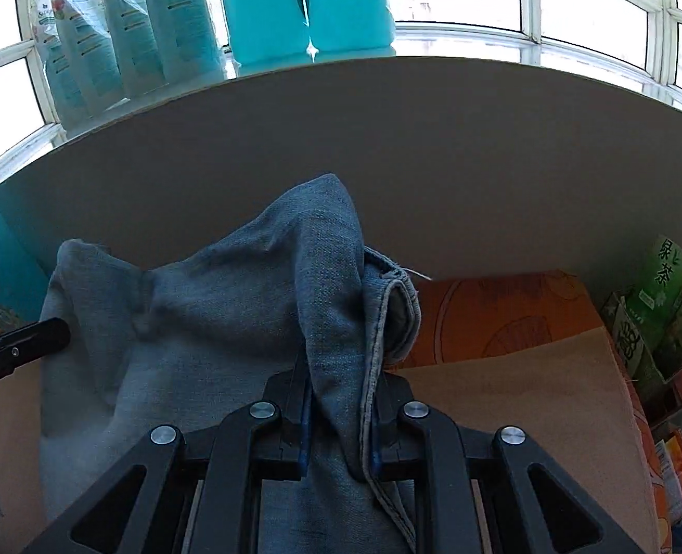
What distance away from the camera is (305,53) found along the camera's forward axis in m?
0.21

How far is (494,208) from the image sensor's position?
0.710 ft

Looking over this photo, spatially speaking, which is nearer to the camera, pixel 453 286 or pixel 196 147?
pixel 196 147

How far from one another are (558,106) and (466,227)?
0.390 ft

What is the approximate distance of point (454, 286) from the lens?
0.26m

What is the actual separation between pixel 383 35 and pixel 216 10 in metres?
0.19

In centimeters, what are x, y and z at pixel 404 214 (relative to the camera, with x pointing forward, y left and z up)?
(22.1, -4.6, 4.5)

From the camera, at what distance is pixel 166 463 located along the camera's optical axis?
5.4cm

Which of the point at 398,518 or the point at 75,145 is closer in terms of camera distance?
the point at 398,518

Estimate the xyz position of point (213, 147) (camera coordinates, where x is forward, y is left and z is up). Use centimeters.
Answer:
(18.0, 8.1, 8.3)

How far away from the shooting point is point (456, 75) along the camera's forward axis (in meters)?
0.15

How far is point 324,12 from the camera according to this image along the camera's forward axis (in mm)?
188

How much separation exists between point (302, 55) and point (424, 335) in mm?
230

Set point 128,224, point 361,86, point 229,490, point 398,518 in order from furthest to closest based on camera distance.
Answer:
1. point 128,224
2. point 361,86
3. point 398,518
4. point 229,490

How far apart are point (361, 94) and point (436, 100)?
46 mm

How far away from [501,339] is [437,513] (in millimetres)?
205

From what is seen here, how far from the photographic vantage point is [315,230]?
11.1 centimetres

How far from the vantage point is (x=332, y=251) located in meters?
0.11

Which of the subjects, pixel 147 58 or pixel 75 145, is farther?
pixel 147 58

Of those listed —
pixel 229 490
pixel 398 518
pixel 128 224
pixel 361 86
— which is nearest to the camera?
pixel 229 490

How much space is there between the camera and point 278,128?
0.18 metres

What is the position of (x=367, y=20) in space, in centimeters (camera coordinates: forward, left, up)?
(19.0, -2.3, 20.2)

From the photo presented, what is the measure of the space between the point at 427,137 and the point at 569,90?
0.12 metres
